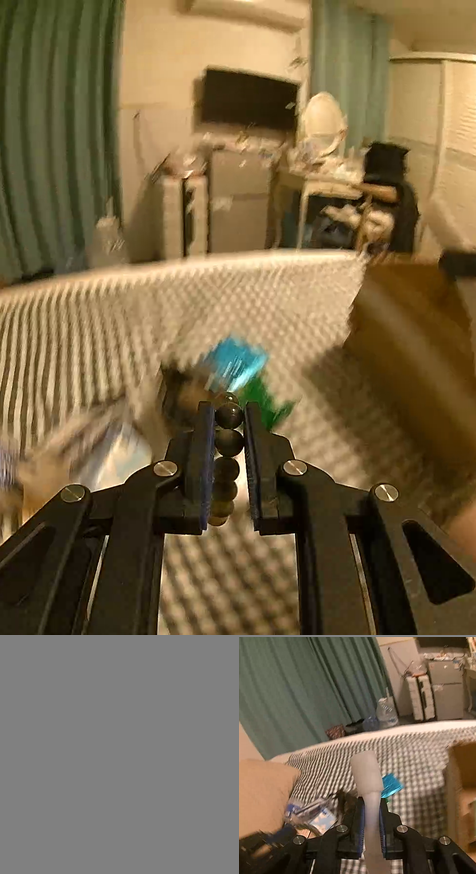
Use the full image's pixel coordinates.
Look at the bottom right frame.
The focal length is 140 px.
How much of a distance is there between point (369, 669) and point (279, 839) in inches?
86.14

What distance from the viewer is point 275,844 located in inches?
5.91

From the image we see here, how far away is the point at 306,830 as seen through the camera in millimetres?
352

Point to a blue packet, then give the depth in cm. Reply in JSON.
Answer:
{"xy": [392, 785], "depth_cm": 38.8}

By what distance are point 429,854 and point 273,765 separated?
26.05 inches

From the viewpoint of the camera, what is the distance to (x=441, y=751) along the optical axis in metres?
0.400

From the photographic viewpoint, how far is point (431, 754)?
410mm

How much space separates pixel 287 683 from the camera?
1.275m

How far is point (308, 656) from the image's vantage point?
1.596 metres

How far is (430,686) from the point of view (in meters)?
1.360

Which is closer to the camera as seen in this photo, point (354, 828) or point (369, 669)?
point (354, 828)

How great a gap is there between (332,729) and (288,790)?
155.2 cm

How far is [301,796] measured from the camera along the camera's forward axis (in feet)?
1.705

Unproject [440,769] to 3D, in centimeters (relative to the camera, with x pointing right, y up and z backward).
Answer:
(24.1, -3.9, -35.6)

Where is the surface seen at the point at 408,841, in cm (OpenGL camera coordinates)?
(2.6, -4.6, -6.2)

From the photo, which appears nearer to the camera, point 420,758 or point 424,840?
point 424,840

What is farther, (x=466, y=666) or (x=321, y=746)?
(x=466, y=666)

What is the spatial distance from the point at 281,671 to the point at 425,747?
1610 mm
